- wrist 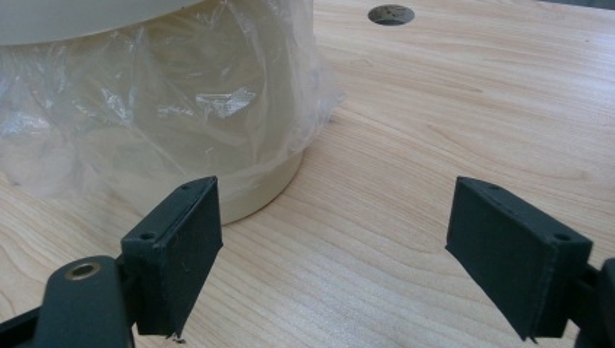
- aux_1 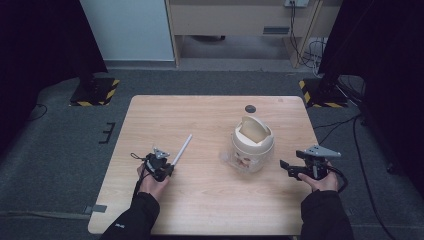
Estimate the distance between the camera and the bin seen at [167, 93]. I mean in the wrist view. 109 millimetres
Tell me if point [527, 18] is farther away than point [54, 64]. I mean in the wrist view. yes
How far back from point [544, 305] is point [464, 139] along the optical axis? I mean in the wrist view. 153 millimetres
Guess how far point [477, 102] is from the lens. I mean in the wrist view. 241 millimetres
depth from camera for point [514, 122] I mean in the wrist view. 225 millimetres
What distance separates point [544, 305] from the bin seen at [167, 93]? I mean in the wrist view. 121 millimetres
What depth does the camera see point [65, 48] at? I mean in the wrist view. 95 millimetres
